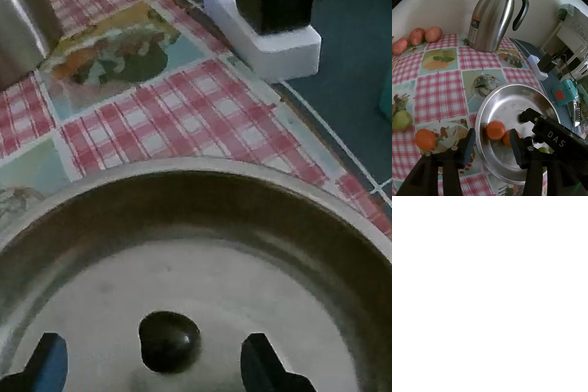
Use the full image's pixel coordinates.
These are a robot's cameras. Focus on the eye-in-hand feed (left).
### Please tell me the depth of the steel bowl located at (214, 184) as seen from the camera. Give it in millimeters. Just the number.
163

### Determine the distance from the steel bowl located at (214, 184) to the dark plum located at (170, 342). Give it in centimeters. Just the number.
7.1

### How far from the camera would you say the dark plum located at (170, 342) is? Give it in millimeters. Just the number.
148

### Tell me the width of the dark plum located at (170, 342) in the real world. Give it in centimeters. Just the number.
2.5

